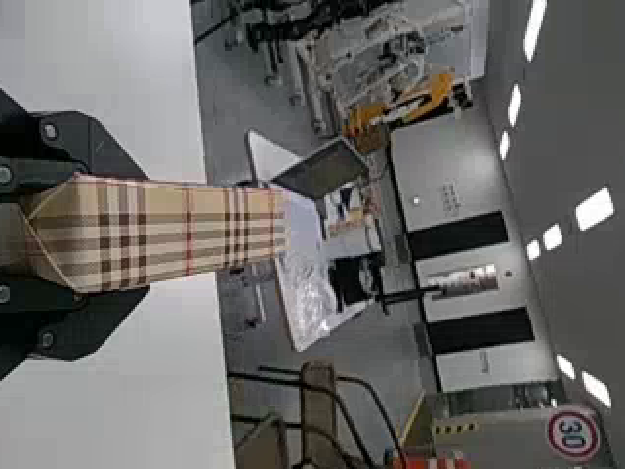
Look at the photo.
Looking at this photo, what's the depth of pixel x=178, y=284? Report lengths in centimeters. about 52.8 cm
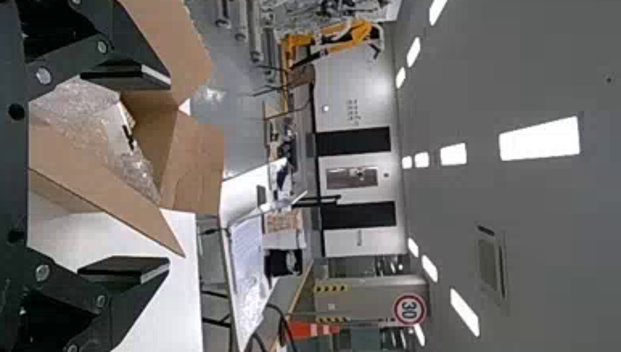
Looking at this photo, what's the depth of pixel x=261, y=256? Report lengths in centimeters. about 148.9 cm
